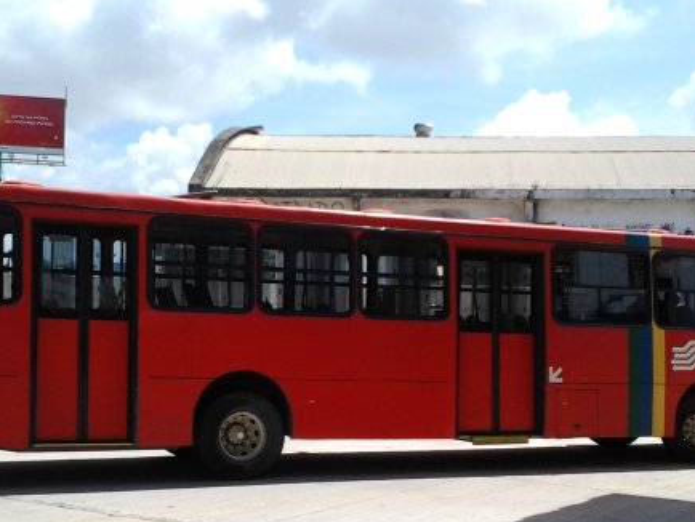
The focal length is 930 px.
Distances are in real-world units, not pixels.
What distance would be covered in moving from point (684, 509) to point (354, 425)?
11.6ft

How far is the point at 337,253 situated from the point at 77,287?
9.34 feet

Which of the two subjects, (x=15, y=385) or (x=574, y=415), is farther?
(x=574, y=415)

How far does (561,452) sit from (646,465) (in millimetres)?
1657

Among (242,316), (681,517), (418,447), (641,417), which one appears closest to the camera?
(681,517)

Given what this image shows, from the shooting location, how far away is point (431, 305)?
430 inches

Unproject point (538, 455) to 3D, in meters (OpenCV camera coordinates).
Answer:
(2.70, 2.75, 13.13)

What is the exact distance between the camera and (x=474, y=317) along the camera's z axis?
36.6 feet

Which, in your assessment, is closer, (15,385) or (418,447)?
(15,385)

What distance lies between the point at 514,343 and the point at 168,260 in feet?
14.2

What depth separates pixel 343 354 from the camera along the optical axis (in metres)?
10.4

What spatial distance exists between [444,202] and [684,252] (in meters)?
16.3

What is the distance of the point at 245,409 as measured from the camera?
32.5 feet

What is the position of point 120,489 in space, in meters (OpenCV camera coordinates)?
(-2.31, 2.33, 9.40)

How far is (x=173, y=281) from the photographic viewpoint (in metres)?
9.74

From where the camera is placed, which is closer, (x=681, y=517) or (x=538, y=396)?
(x=681, y=517)

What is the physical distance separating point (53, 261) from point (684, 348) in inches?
310

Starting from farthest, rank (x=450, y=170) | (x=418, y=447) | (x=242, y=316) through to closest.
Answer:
(x=450, y=170) > (x=418, y=447) > (x=242, y=316)

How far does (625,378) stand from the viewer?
1176 centimetres

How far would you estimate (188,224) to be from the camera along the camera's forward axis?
981cm

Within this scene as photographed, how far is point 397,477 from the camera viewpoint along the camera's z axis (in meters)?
10.6

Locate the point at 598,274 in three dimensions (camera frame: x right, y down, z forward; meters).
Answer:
(3.14, 0.17, 11.77)

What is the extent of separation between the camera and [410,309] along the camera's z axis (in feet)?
35.4
